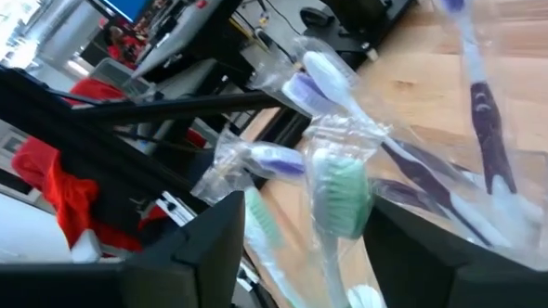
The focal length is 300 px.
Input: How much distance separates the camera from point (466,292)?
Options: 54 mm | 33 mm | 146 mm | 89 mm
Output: 54 mm
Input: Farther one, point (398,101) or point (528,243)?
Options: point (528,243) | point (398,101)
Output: point (398,101)
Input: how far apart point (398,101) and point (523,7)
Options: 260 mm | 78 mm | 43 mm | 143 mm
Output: 143 mm
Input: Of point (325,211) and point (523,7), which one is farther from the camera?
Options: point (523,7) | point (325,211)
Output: point (523,7)
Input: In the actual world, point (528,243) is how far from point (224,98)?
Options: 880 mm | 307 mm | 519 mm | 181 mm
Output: 307 mm
